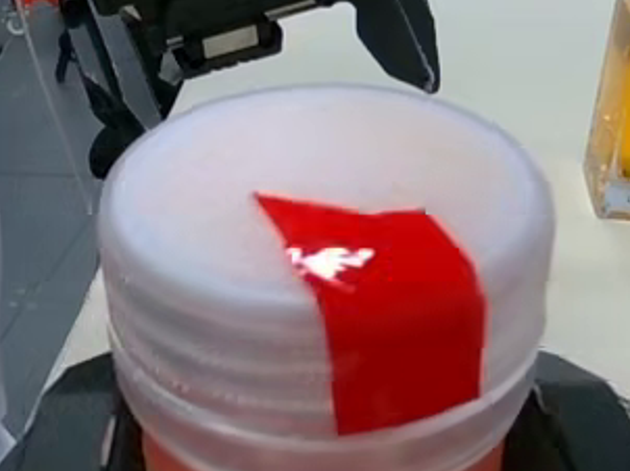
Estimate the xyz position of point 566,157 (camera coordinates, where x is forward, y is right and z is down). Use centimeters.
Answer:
(44.9, 13.1, -4.0)

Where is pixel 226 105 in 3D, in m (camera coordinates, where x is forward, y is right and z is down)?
(0.076, -0.008, -0.012)

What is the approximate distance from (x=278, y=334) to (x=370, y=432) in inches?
0.40

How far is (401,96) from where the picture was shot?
7.4cm

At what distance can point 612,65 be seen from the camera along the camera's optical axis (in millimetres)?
387

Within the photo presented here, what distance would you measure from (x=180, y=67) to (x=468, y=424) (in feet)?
0.732

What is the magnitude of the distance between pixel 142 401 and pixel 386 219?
2.4 centimetres

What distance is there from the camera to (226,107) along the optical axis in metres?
0.075

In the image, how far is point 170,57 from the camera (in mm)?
264

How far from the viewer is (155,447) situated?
6.6cm

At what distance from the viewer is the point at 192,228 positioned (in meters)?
0.060

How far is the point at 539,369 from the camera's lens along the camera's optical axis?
0.253 feet

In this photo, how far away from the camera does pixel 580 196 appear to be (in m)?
0.420

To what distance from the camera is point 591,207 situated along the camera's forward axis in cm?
41.3

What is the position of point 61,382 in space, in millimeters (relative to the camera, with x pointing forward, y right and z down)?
(72, -23, 13)

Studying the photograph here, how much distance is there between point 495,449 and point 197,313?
30 millimetres

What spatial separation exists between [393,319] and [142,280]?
1.8 cm
